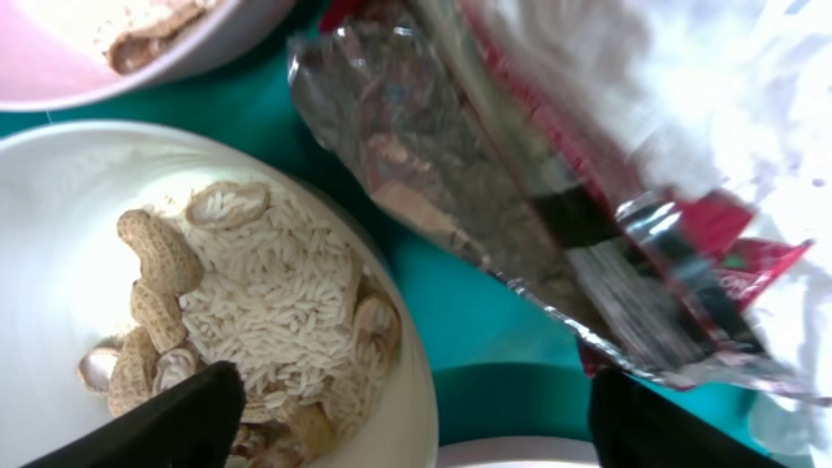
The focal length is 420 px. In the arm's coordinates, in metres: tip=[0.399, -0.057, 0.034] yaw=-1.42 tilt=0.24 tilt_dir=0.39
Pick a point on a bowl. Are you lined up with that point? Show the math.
Bowl: at (85, 169)
Going straight down, the gripper lands at: (421, 318)
Error right in the image ~ -0.073 m
Error up in the image ~ 0.047 m
Image right, in the arm's axes = (cos(yaw), sin(yaw)) = (cos(-1.42), sin(-1.42)) = (0.150, -0.989)
Image up, in the arm's axes = (-sin(yaw), cos(yaw)) = (0.989, 0.150)
Move = error right * image right + error up * image up = -0.073 * (0.150, -0.989) + 0.047 * (0.989, 0.150) = (0.036, 0.079) m
Target = tip + move = (0.399, -0.057) + (0.036, 0.079) = (0.435, 0.022) m
Length of the move = sqrt(0.036**2 + 0.079**2) = 0.087 m
Lined up (within 0.02 m)? 0.087 >= 0.02, so no
